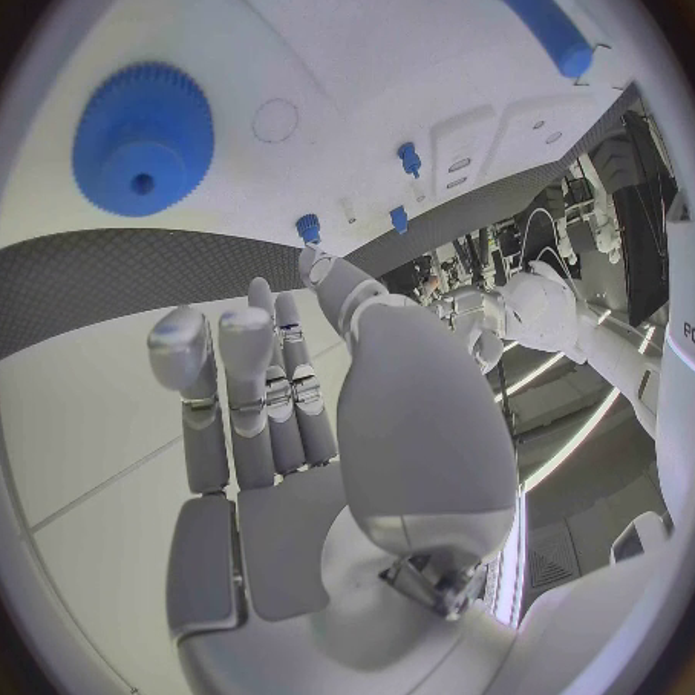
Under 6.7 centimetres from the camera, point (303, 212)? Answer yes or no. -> No.
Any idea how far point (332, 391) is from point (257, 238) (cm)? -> 112.1
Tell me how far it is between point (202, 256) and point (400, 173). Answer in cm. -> 18.4
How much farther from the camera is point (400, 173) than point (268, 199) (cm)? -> 3.0
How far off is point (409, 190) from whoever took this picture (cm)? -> 19.3
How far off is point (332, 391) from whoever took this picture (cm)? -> 125.1
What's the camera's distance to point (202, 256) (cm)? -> 14.5
